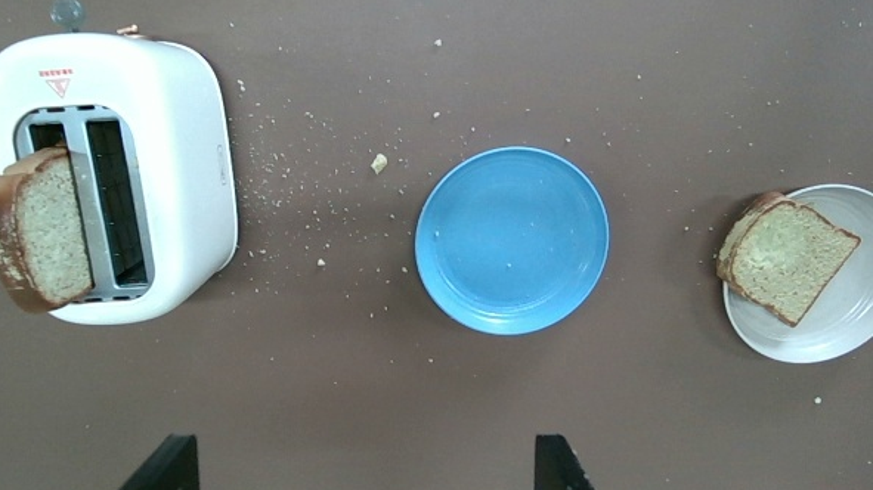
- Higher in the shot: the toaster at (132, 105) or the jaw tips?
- the toaster at (132, 105)
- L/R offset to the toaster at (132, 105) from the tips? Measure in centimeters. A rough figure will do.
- left by 19cm
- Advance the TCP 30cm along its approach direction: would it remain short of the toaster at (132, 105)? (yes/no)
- no
